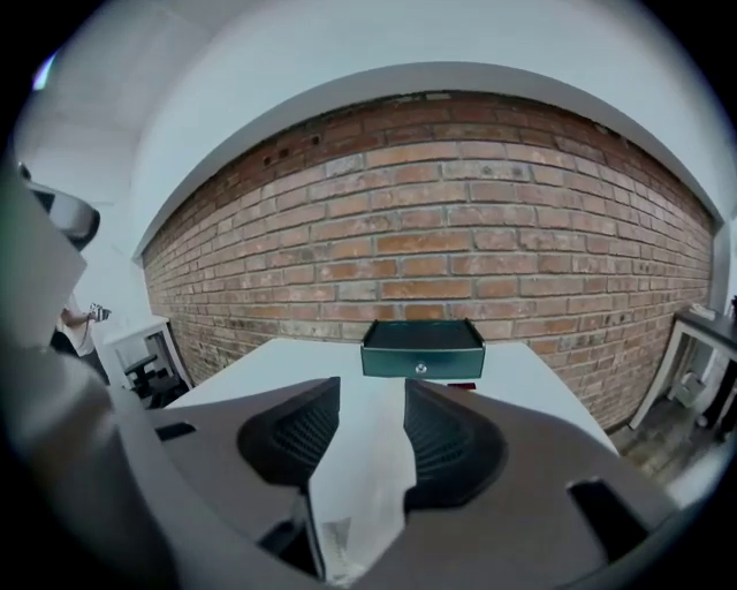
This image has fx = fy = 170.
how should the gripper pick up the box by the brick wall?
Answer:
grip it firmly by its sides and keep it level as you lift.
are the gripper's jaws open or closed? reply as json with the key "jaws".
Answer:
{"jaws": "open"}
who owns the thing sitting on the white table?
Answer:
can't tell from the photo
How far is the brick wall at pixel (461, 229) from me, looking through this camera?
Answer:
38.2 centimeters
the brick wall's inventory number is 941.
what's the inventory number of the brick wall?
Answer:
the brick wall's inventory number is 941.
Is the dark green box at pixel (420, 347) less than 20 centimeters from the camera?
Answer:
no
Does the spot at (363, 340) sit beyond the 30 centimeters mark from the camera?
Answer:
yes
